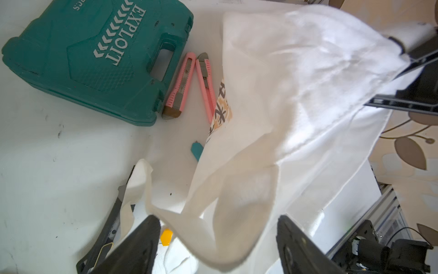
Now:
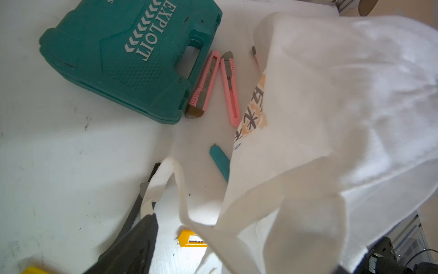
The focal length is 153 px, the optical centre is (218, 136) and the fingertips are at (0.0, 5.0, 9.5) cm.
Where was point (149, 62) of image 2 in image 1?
[120, 66]
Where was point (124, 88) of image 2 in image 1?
[95, 92]
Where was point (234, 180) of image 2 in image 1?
[199, 170]
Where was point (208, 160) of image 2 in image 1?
[189, 157]
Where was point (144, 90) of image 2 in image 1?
[116, 93]
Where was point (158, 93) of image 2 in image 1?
[131, 96]
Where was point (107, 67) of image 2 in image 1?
[75, 73]
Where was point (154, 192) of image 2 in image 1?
[132, 194]
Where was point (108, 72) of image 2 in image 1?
[77, 78]
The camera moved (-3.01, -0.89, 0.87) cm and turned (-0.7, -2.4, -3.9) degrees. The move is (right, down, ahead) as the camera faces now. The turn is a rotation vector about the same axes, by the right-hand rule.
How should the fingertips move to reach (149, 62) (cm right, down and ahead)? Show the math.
Match in image 1: (120, 66)
Lens distortion: small
Corrected for the turn = (120, 66) rotated by (0.7, 2.4, 3.9) degrees = (133, 59)
Shift in x = 133 - 149 = -16 px
Pixels from centre = 133 - 218 = -85 px
Depth = (focal length × move right - pixels from centre × move ahead) / shift = (153 × (-3.01) - (-85) × 0.87) / (-16) = (-460.53 - (-73.95)) / (-16) = -386.58 / (-16) = 24.2 cm
Right of the camera ≈ -10.9 cm
Down from the camera ≈ -10.9 cm
From the fingertips = (right, down, depth) - fingertips = (-10.9, -10.9, 24.2) - (0.0, 5.0, 9.5) = (-10.9, -15.9, 14.7) cm
Between the fingers? no
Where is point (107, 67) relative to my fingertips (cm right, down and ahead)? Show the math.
Match in image 1: (75, 73)
Lens distortion: small
Corrected for the turn = (75, 73) rotated by (0.7, 2.4, 3.9) degrees = (90, 64)
Shift in x = 90 - 107 = -17 px
Pixels from centre = 90 - 218 = -128 px
Depth = (focal length × move right - pixels from centre × move ahead) / shift = (153 × (-3.01) - (-128) × 0.87) / (-17) = (-460.53 - (-111.36)) / (-17) = -349.17 / (-17) = 20.5 cm
Right of the camera ≈ -14.9 cm
Down from the camera ≈ -8.7 cm
From the fingertips = (right, down, depth) - fingertips = (-14.9, -8.7, 20.5) - (0.0, 5.0, 9.5) = (-14.9, -13.7, 11.0) cm
Between the fingers? no
